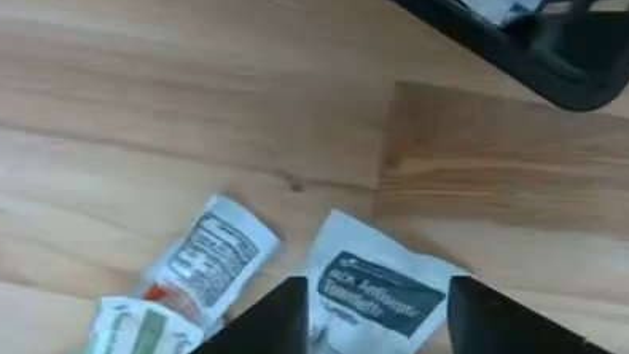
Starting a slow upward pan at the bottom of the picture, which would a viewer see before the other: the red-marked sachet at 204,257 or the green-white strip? The green-white strip
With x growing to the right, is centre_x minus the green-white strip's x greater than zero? Yes
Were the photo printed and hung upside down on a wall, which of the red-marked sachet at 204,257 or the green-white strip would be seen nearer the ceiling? The green-white strip
